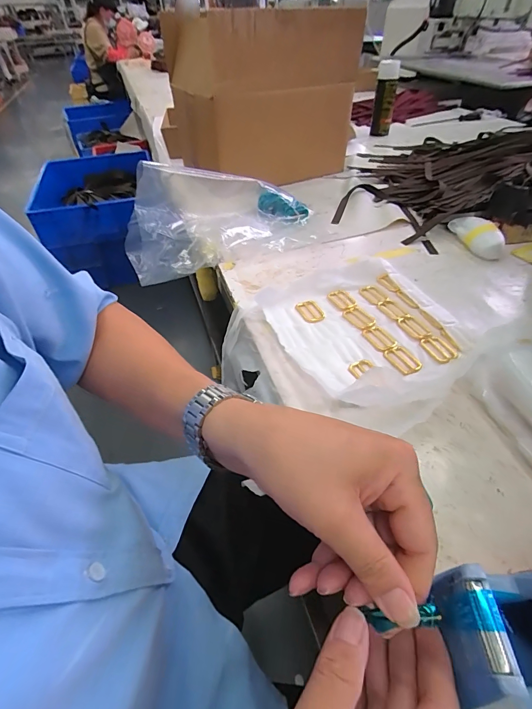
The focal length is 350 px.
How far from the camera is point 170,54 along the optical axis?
85.9 centimetres

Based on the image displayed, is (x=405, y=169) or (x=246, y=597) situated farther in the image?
(x=405, y=169)

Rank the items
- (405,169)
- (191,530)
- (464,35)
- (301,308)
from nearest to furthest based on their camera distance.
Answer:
(191,530), (301,308), (405,169), (464,35)

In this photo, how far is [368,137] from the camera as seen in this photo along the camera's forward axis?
3.996ft

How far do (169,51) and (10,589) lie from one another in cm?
109.3

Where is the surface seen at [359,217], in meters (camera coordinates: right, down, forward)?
(0.197, -0.286, 0.745)

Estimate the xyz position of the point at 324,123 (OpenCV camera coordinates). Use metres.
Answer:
(0.135, -0.531, 0.822)

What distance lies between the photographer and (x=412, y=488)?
19.2 cm

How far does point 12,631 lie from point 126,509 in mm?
98

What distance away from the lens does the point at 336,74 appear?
794 millimetres

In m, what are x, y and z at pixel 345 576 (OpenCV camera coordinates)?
(0.047, 0.130, 0.203)

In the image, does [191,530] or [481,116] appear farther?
[481,116]

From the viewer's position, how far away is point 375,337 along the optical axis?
47.3 centimetres

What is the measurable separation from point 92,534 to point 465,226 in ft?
2.39

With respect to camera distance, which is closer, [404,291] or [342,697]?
[342,697]

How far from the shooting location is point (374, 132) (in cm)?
124.9

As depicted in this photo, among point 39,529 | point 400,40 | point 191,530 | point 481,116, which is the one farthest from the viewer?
point 400,40

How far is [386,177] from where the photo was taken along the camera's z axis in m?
0.87

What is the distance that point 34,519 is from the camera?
18.3cm

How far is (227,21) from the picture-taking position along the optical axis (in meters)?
0.71

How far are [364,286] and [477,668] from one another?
46.8 cm

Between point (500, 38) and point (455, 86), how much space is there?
12.48 inches

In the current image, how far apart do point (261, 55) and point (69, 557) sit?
0.94 m
